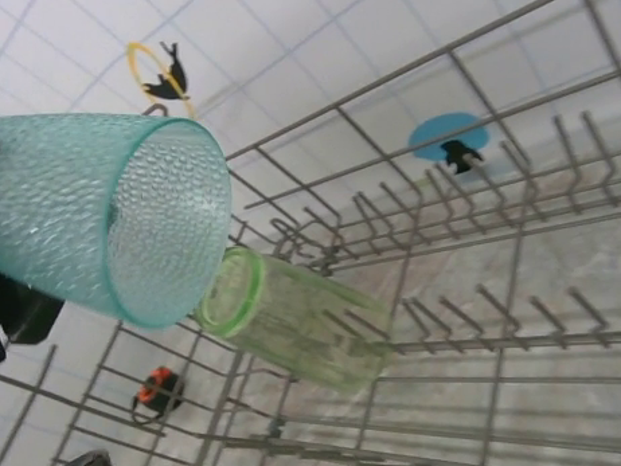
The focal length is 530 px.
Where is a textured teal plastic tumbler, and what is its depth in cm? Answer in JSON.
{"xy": [100, 210], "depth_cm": 16.1}
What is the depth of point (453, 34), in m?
0.436
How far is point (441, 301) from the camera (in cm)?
45.8
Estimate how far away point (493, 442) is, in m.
0.367
